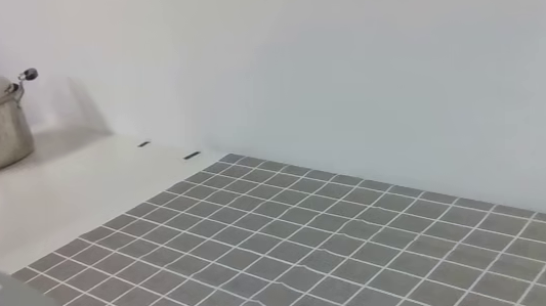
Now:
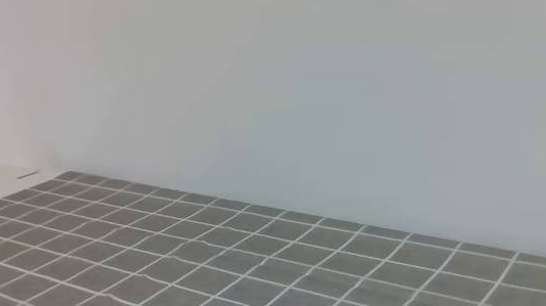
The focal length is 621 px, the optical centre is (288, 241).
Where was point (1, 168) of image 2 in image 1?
[168, 150]
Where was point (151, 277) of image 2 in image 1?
[330, 251]
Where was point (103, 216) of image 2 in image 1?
[273, 196]
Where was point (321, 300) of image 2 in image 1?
[470, 271]
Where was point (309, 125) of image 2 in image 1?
[448, 123]
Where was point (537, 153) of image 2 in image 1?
out of view
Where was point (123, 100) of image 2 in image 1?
[281, 99]
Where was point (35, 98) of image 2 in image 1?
[200, 94]
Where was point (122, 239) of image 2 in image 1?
[296, 218]
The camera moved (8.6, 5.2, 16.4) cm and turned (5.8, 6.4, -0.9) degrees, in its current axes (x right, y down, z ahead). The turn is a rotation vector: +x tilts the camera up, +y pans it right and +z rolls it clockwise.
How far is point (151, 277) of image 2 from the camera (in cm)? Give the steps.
In image 1: (330, 251)
Lens distortion: small
Corrected for the turn = (330, 251) rotated by (-5.8, -6.4, 0.9) degrees = (260, 314)
Parallax in x = 260 − 151 = 109 px
Pixels from centre = 260 − 288 = -28 px
Depth = (focal length × move right − pixels from centre × move ahead) / parallax = (621 × 8.6 − (-28) × 16.4) / 109 = (5340.6 − (-459.2)) / 109 = 5799.8 / 109 = 53.2 cm
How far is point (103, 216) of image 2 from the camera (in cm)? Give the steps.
In image 1: (273, 196)
Lens distortion: small
Corrected for the turn = (273, 196) rotated by (-5.8, -6.4, 0.9) degrees = (203, 258)
Parallax in x = 203 − 103 = 100 px
Pixels from centre = 203 − 288 = -85 px
Depth = (focal length × move right − pixels from centre × move ahead) / parallax = (621 × 8.6 − (-85) × 16.4) / 100 = (5340.6 − (-1394)) / 100 = 6734.6 / 100 = 67.3 cm
